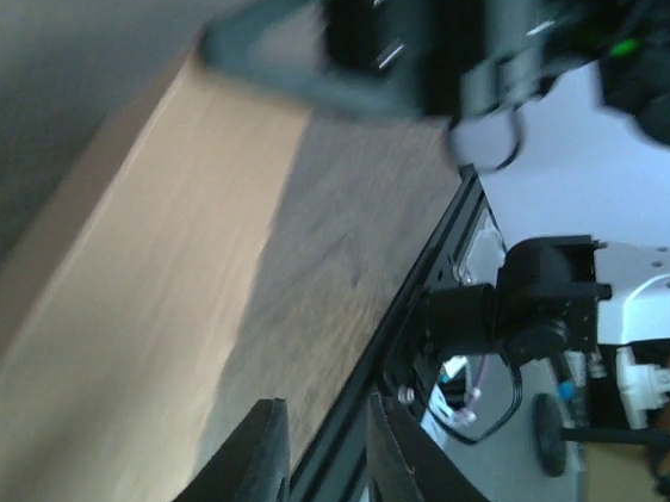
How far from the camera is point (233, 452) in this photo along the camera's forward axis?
6.7cm

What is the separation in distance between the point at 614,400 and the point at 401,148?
103.8 cm

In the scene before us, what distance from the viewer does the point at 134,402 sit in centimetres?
11.3

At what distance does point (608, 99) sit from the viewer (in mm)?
216

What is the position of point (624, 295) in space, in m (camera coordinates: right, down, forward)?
(0.194, 0.030, 0.314)

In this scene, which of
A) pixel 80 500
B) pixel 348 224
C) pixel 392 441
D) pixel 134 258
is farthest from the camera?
pixel 348 224

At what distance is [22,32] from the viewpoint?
0.664 feet

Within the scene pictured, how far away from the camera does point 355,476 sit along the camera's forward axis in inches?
12.55

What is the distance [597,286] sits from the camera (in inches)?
12.67

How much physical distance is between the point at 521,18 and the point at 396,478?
0.503 feet

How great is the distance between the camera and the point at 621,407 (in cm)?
116.0

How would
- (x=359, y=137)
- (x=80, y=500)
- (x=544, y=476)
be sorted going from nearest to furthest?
(x=80, y=500) → (x=359, y=137) → (x=544, y=476)

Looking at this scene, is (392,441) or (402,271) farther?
(402,271)

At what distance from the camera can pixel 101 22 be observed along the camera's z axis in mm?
236

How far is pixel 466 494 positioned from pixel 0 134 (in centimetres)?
21.6

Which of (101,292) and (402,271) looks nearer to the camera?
(101,292)

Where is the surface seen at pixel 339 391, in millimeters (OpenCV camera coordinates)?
(3, 99, 327)

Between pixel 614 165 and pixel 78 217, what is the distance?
2.109 ft

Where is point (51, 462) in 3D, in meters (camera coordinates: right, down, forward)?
(-0.060, 0.045, 0.096)

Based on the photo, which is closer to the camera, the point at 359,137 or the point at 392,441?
the point at 392,441

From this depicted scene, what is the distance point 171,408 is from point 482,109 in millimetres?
141

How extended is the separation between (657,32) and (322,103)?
156 mm

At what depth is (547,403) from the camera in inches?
26.48
